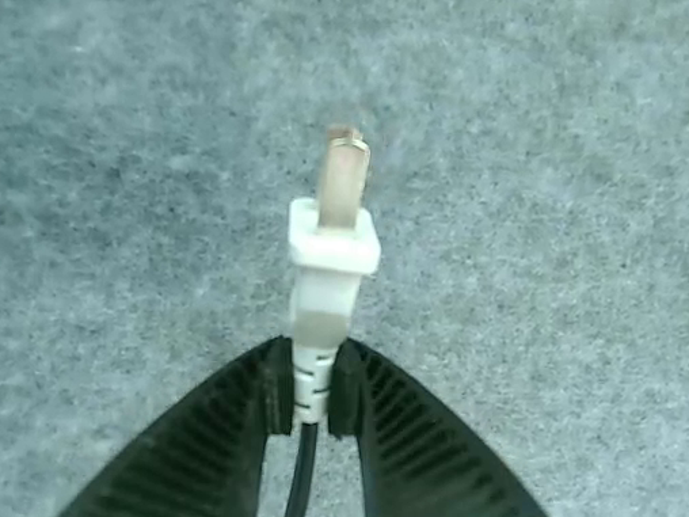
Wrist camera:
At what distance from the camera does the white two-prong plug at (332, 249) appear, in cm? about 10.2 centimeters
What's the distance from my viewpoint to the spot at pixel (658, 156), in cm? about 17.3 centimeters
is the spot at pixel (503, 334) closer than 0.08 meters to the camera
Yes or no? no
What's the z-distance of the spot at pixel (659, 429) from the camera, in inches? about 7.4 inches
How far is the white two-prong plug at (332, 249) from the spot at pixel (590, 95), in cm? about 10.6 centimeters
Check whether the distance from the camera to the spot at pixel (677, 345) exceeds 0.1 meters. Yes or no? yes
